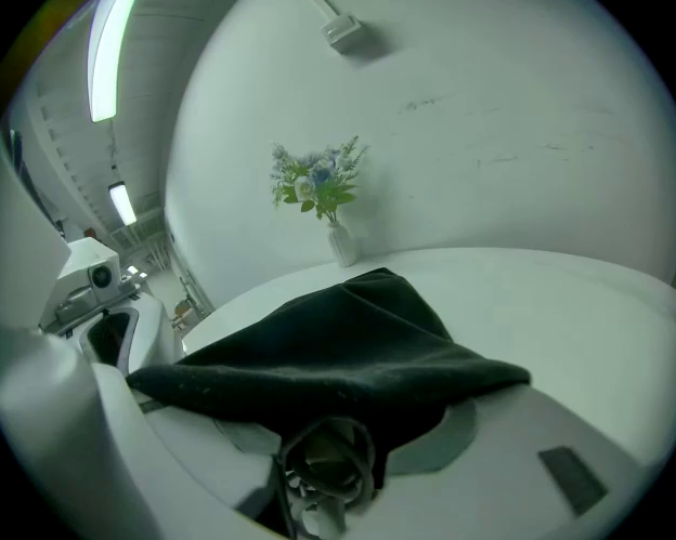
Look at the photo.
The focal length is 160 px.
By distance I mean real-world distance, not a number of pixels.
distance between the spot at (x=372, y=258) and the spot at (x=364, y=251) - 36 mm
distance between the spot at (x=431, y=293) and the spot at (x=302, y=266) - 487 mm
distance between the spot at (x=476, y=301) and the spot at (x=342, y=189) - 296 mm
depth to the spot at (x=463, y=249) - 298 mm
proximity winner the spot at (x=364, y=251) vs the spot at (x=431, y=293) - The spot at (x=431, y=293)
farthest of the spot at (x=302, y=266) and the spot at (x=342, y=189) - The spot at (x=302, y=266)
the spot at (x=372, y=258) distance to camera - 450 mm
